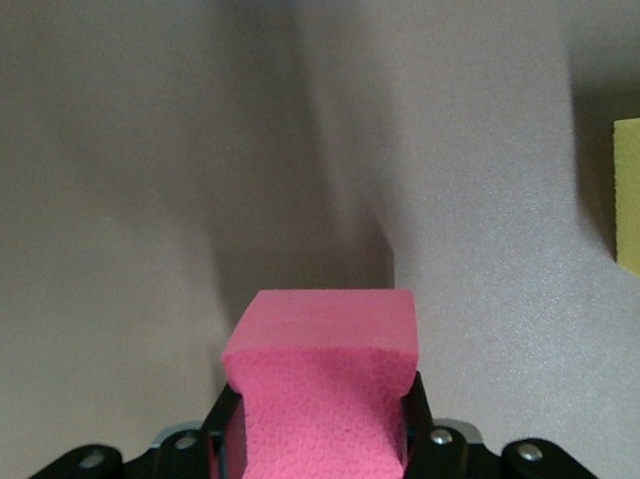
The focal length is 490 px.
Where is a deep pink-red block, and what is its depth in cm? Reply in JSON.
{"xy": [320, 363], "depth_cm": 14.1}
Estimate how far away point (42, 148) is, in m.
0.216
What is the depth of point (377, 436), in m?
0.142
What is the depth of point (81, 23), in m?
0.206
